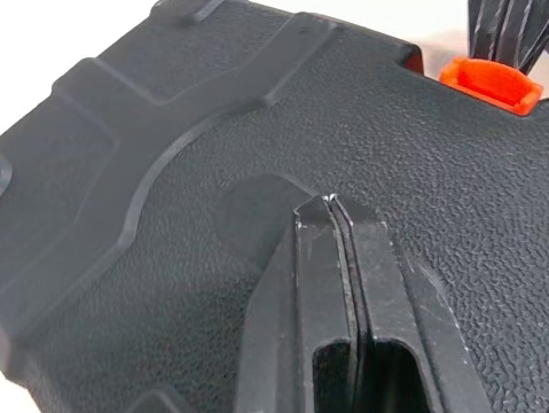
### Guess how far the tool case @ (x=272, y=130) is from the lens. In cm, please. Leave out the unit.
14.2

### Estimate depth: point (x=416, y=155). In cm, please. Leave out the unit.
12.4

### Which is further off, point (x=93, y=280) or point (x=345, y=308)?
point (x=93, y=280)

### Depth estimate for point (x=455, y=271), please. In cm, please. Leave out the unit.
10.5

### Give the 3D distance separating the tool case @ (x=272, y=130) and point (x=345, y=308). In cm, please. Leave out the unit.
8.8

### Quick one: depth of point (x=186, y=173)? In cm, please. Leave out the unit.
14.3

